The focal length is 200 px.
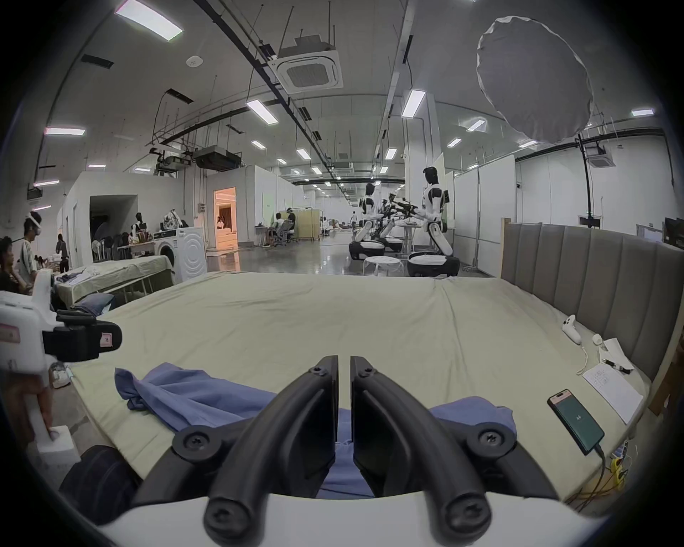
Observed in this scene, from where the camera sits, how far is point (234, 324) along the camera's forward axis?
1.842ft

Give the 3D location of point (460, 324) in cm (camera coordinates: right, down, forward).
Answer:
(36.9, 15.6, 54.9)

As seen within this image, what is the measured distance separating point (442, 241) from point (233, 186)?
7.50 meters

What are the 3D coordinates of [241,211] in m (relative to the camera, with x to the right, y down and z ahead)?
(-3.830, -2.390, 6.877)

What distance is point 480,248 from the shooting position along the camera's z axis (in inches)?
114.25

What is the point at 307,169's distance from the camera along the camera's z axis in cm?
793.1

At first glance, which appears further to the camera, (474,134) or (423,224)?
(474,134)

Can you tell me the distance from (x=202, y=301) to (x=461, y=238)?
422.0 cm

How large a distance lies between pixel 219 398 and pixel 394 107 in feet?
26.36

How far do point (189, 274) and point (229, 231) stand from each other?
5643 millimetres

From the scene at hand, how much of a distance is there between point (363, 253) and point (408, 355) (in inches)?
143.55

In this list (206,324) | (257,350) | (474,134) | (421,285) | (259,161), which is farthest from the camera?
(259,161)

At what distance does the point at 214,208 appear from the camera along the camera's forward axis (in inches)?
268.02

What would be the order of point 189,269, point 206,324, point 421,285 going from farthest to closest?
point 189,269 → point 421,285 → point 206,324

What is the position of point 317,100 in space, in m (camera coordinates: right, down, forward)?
(-0.831, -5.937, 5.279)

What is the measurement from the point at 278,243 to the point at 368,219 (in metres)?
4.21

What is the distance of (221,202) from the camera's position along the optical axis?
22.679 ft

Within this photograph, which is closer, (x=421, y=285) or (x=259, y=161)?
(x=421, y=285)

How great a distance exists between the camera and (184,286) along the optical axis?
36.15 inches

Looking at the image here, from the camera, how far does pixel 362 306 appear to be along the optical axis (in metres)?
0.72

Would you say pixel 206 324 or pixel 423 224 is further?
pixel 423 224

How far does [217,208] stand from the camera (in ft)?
22.69

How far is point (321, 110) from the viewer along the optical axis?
584.8 cm
